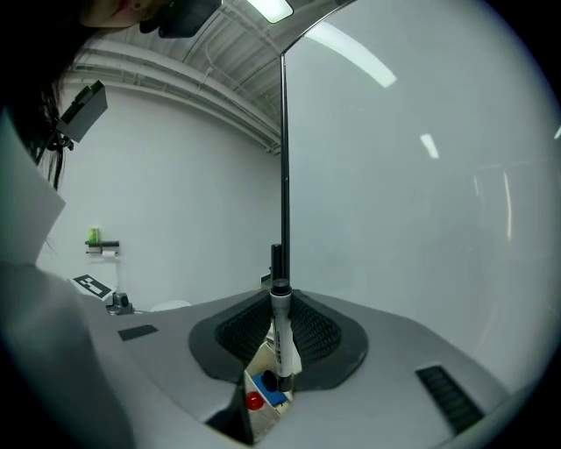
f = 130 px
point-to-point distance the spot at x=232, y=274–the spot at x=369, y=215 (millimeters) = 1734
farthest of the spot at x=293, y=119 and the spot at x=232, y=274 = spot at x=232, y=274
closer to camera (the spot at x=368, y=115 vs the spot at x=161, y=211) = spot at x=368, y=115
